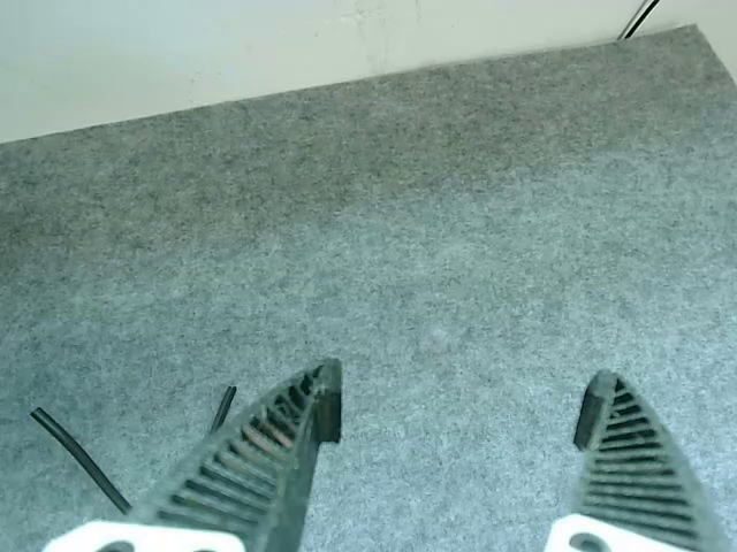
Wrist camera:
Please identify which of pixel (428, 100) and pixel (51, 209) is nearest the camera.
pixel (51, 209)
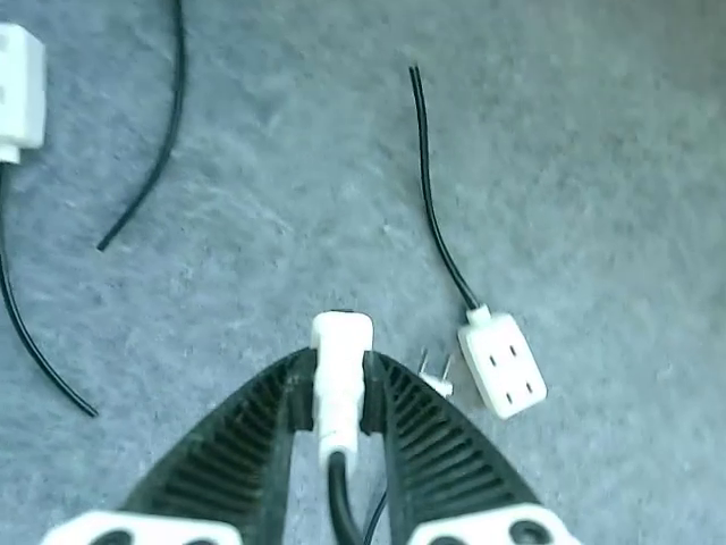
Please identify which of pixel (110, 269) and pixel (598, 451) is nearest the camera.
pixel (110, 269)
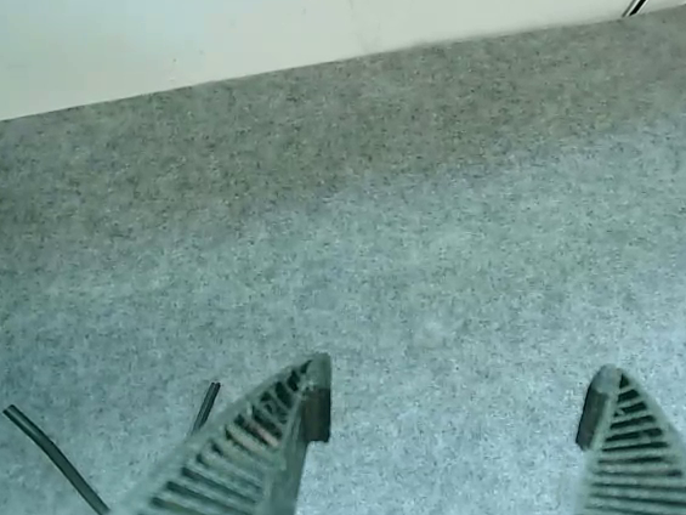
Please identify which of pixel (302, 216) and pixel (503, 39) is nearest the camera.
pixel (302, 216)
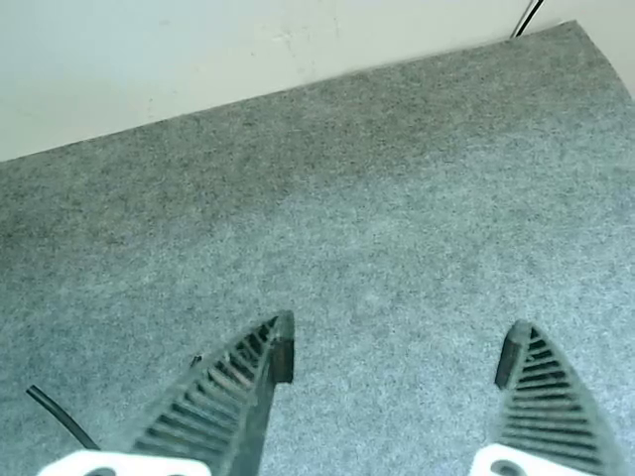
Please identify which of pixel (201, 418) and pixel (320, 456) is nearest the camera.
pixel (201, 418)
